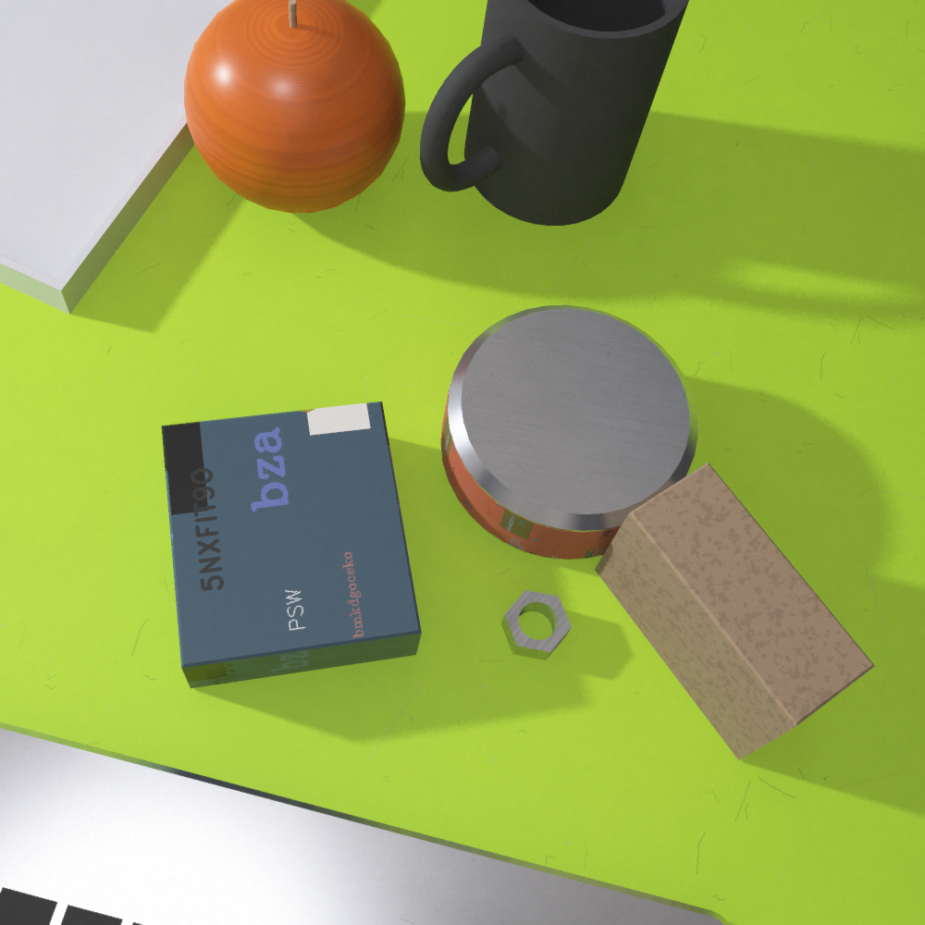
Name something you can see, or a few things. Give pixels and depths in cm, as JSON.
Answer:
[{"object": "can", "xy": [564, 428], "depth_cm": 38.1}, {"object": "mug", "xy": [552, 104], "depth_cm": 39.9}]

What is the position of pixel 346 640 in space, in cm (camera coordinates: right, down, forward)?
(-3.5, 5.4, 35.2)

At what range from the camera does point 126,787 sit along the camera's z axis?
1.120 ft

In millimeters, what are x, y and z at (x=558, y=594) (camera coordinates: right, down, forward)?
(32, 45, 394)

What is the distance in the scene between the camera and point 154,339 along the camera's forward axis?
1.374 ft

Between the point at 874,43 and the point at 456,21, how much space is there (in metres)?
0.19

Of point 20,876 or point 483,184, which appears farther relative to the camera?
point 483,184

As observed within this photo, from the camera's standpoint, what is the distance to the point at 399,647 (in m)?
0.37

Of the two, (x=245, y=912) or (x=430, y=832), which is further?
(x=430, y=832)

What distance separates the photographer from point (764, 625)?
340mm

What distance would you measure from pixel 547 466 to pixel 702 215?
15.4cm

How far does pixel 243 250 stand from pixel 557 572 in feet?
0.56

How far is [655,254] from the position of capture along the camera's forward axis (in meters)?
0.46

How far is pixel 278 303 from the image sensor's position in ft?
1.41

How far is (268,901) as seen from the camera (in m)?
0.33

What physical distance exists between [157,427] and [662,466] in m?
0.17

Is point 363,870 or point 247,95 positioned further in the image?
point 247,95

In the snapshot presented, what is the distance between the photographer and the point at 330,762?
362 mm
